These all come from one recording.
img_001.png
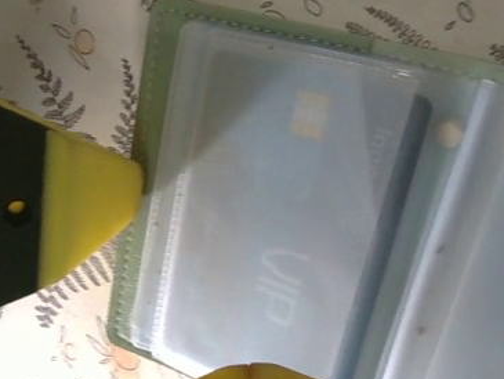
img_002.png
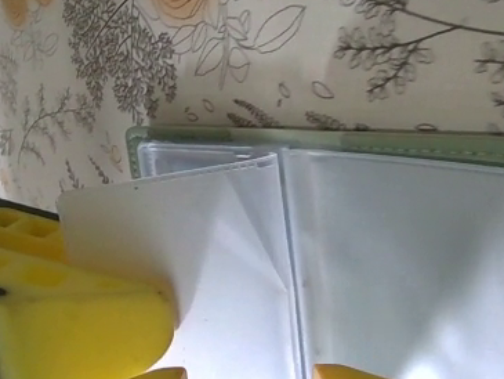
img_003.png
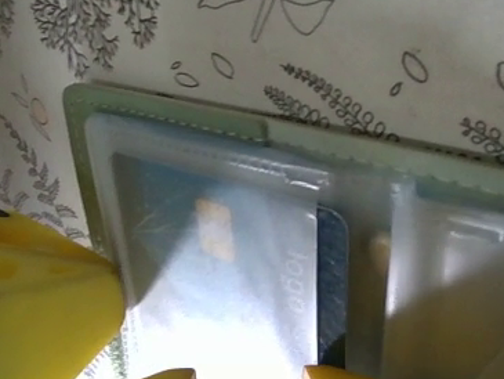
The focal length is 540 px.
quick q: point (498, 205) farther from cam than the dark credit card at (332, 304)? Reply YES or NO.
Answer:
NO.
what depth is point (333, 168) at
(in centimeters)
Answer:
7.8 centimeters.
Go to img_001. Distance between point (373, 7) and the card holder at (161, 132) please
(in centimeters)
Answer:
~6.3 centimeters
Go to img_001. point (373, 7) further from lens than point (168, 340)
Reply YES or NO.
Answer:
NO.
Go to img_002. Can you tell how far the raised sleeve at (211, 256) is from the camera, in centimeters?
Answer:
Its depth is about 12.1 centimeters.
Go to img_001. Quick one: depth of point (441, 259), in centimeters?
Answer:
The depth is 11.9 centimeters.
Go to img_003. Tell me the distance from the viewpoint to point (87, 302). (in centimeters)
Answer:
It's about 11.7 centimeters away.
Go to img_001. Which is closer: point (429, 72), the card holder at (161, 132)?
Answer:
Point (429, 72).
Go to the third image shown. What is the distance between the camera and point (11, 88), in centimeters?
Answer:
Roughly 14.8 centimeters from the viewpoint.
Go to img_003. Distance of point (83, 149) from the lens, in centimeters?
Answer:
Depth: 12.8 centimeters.
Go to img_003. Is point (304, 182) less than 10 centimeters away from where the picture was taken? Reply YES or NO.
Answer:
YES.
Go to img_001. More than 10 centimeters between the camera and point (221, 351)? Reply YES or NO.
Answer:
YES.
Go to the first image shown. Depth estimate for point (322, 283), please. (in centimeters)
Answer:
Around 13.2 centimeters.
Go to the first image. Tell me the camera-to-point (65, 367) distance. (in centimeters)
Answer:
Somewhere near 19.0 centimeters.
